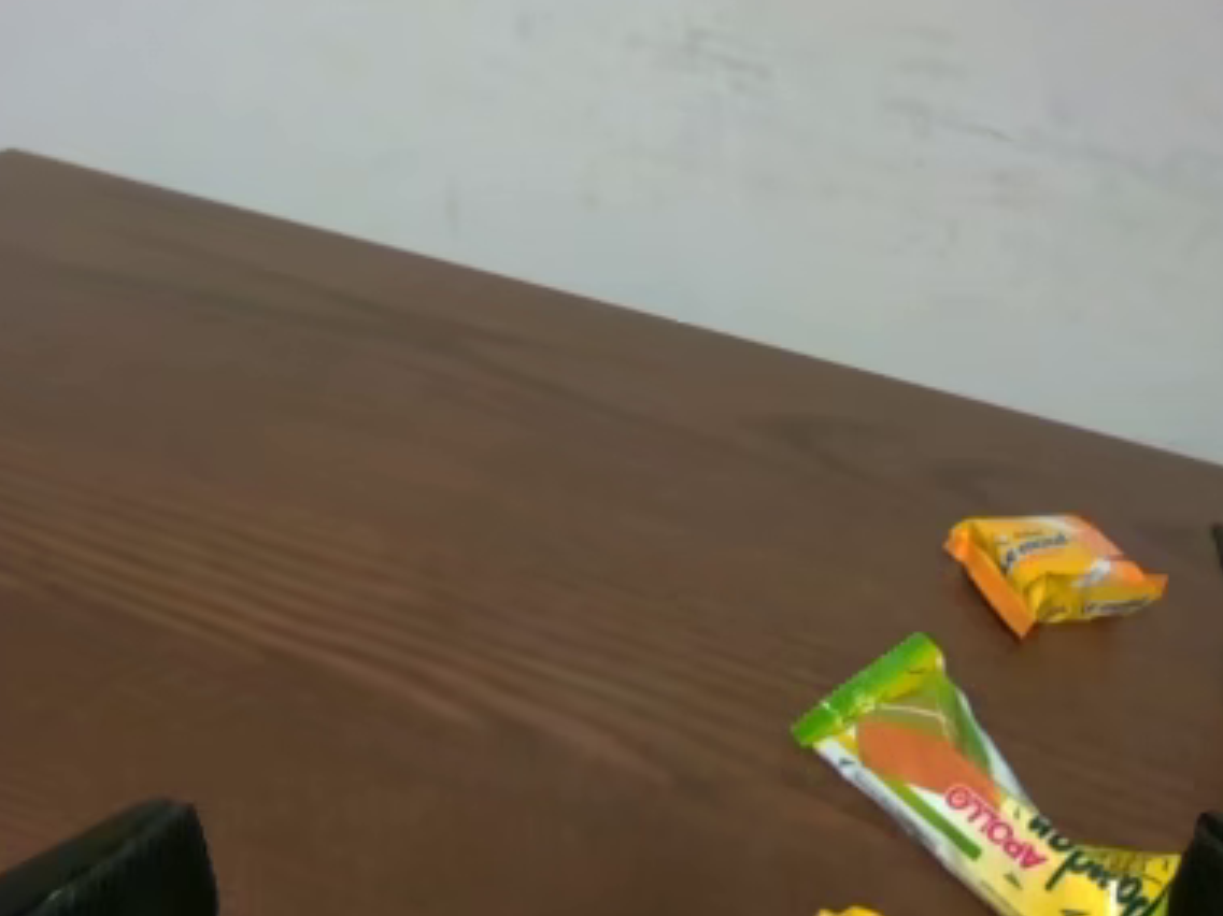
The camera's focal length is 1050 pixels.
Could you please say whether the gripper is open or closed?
It is open.
How long does the orange packet near (1047, 569) measure from end to end, in millimetres? Leave out the unit.
80
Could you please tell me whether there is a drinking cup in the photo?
No, there is no drinking cup in view.
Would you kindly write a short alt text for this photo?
Brightly coloured snack packets lie on a brown wood-grain surface in front of a scuffed pale background, with dark gripper fingers at the lower edges.
